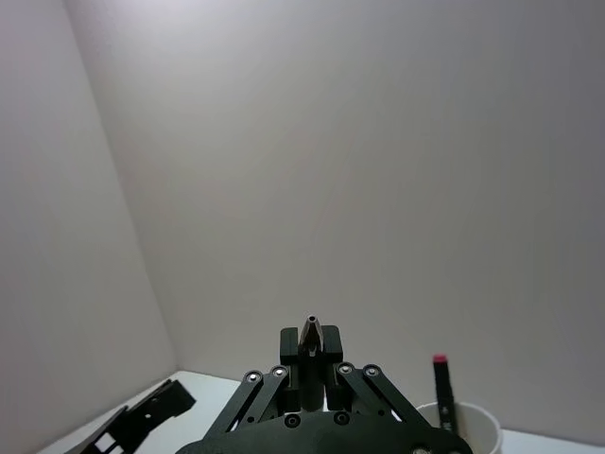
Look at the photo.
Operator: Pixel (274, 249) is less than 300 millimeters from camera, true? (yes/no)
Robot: no
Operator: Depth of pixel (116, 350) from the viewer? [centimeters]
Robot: roughly 73.7 centimeters
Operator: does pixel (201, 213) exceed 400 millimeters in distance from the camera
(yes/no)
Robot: yes
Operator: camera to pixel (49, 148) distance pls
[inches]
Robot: roughly 26.2 inches
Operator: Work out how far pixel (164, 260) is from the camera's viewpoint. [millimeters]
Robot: roughly 834 millimeters
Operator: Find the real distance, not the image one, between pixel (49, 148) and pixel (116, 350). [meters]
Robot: roughly 0.405 meters
